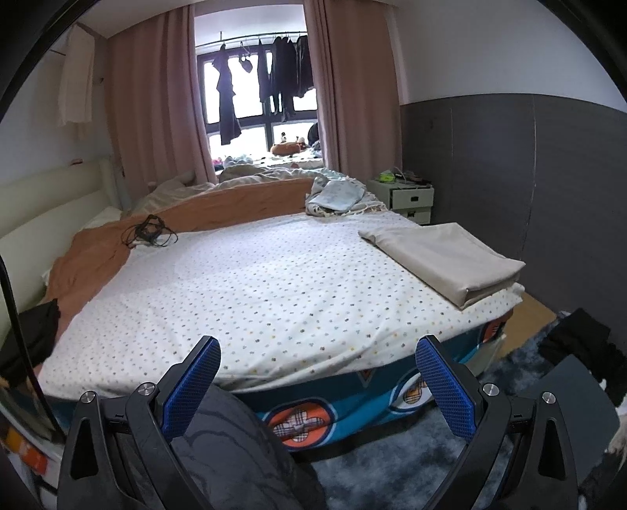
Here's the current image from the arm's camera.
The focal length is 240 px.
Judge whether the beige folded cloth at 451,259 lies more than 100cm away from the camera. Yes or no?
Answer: no
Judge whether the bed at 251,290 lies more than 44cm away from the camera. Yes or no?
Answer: yes
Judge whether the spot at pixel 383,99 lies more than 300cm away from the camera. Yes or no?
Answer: no
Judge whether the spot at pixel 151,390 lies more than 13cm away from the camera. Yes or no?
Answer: no
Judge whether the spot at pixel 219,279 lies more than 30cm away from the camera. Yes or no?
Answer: yes
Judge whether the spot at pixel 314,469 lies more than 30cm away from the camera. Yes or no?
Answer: yes
